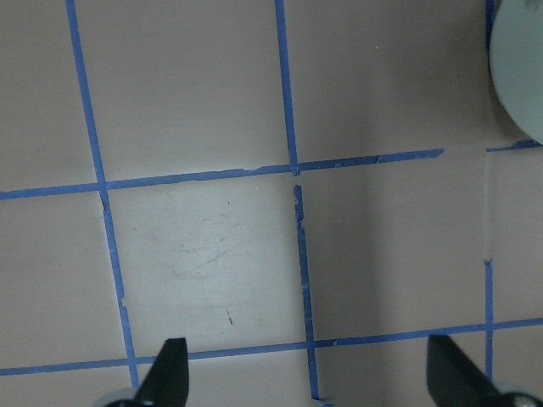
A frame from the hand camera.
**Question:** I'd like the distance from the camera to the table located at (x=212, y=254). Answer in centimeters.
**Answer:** 50.9 centimeters.

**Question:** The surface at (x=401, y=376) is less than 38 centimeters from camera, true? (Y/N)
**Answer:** N.

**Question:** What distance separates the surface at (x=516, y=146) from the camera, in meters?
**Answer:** 0.490 meters.

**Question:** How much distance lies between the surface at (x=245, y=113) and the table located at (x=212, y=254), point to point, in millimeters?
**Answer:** 185 millimeters.

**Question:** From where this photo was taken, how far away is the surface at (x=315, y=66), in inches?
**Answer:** 18.5 inches.

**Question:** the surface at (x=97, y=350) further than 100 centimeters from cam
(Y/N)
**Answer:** N.

